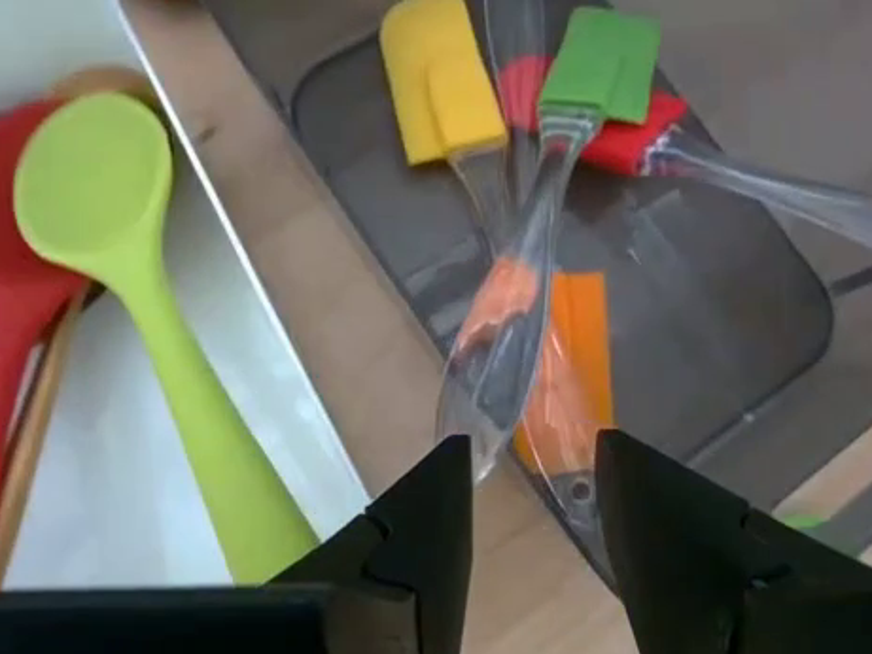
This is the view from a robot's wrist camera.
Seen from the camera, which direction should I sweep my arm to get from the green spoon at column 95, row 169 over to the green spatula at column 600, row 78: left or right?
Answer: right
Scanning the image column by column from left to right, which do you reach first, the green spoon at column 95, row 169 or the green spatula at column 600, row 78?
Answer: the green spoon
